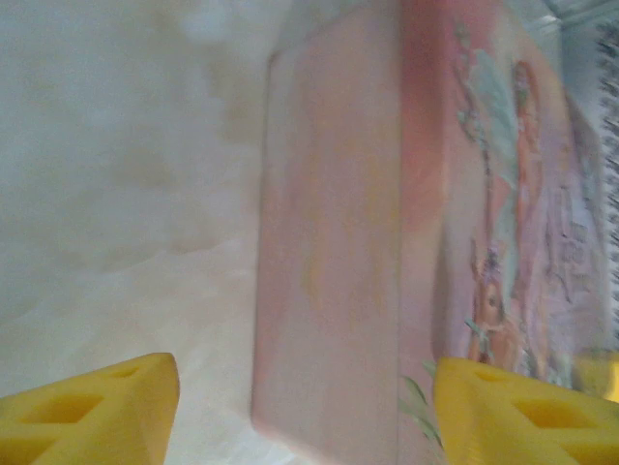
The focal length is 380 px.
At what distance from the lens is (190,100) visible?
14.5 centimetres

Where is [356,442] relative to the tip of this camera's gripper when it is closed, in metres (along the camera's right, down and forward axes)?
(0.015, 0.027, 0.018)

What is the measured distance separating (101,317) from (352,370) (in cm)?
8.1

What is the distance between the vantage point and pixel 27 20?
110 mm

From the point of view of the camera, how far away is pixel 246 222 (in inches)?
6.31

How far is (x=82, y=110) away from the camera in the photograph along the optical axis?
0.119 meters

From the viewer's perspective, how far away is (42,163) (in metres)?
0.111

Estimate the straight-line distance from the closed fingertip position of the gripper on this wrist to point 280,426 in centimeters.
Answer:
6.1

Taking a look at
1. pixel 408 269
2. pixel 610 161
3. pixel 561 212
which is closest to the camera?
pixel 408 269

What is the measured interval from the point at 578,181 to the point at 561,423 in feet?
0.640

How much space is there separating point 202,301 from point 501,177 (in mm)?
118

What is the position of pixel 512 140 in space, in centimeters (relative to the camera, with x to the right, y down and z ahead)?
(7.8, -3.5, 14.1)

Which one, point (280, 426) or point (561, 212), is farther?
point (561, 212)

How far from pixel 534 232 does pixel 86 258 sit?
168mm

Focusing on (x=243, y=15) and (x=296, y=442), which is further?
(x=243, y=15)

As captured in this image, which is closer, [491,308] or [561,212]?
[491,308]

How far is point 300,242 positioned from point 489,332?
0.070 m

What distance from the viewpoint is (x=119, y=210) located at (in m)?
0.125

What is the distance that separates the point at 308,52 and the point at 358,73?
0.035m

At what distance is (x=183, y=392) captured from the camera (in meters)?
0.137

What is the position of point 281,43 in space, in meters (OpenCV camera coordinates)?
(-0.010, -0.091, 0.179)

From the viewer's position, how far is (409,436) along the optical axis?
3.97 inches

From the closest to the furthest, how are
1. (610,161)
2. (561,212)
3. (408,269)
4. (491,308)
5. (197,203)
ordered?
(408,269) < (491,308) < (197,203) < (561,212) < (610,161)

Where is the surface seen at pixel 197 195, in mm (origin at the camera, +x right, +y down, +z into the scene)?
(-40, -15, 145)

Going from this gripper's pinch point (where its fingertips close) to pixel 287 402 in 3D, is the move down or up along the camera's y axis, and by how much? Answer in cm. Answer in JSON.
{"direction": "down", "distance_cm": 2.7}

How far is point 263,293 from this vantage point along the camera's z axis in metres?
0.157

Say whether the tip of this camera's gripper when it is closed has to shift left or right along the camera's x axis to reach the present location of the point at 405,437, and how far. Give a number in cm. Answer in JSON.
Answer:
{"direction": "right", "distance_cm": 2.7}
